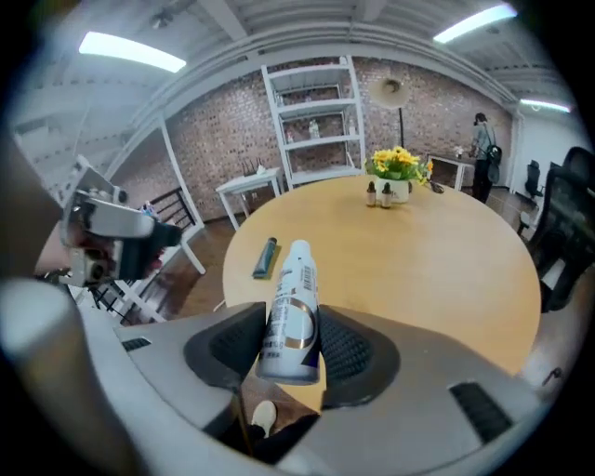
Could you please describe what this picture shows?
A wide-angle view shows a gripper in a room with brick walls, a large wooden table, white shelves, and a person standing in the background.
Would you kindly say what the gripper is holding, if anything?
The gripper is holding a mostly white bottle or can with a tapered top.
how much further is point column 205, row 164 than point column 234, row 184 from the cam
[m]
0.55
Which would the camera see as farther away: the white bottle at column 293, row 308 or point column 209, row 253?
point column 209, row 253
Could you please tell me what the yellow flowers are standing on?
The yellow flowers are in a white pot on the round wooden table.
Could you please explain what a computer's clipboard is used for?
A clipboard temporarily stores copied or cut data so that it can be pasted elsewhere.
Point column 328, row 215 is how far from the camera (m)?
0.45
how far past point column 178, row 315 is point column 327, row 165, depth-wise
[m]
1.13
